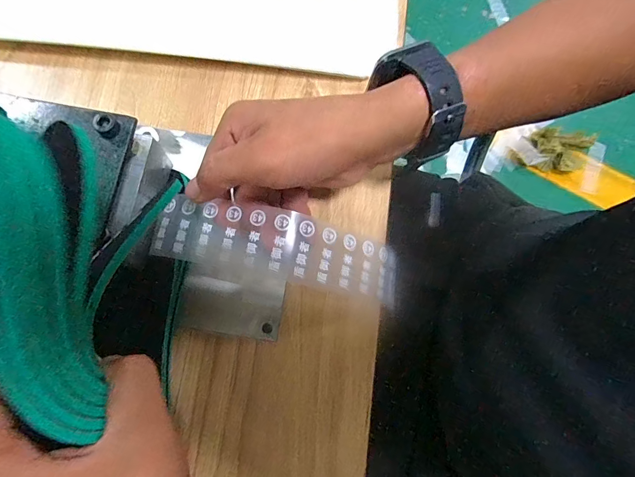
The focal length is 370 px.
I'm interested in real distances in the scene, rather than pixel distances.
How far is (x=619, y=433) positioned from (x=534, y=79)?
278mm

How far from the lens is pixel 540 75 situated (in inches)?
8.75

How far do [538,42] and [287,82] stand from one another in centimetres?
16.5

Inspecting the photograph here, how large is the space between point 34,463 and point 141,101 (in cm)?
25.1

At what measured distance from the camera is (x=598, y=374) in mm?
321

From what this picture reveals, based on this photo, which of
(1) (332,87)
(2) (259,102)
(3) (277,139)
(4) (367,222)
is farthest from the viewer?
(1) (332,87)

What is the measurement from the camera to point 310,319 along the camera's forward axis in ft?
0.816

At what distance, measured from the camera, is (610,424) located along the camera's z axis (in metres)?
0.303

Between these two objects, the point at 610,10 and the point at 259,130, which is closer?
the point at 259,130

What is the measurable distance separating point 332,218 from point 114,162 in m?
0.142

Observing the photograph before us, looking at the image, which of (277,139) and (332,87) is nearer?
(277,139)

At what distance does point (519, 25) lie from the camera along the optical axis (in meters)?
0.229

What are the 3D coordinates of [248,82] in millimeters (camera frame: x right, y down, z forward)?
(-55, -122, 295)

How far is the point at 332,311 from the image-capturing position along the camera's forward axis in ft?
0.825

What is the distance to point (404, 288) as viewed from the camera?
0.436m

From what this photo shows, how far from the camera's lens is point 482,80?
214 millimetres

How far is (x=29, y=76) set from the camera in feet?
0.939

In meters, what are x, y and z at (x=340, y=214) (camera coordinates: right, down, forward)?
(0.016, -0.017, 0.270)

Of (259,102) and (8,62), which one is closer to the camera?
(259,102)

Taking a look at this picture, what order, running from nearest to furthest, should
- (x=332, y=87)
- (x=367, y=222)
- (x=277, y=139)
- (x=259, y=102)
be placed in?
(x=277, y=139), (x=259, y=102), (x=367, y=222), (x=332, y=87)

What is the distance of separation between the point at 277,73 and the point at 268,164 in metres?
0.139

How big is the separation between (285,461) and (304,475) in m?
0.015

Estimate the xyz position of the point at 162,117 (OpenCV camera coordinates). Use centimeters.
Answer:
(-12.0, -9.3, 28.3)
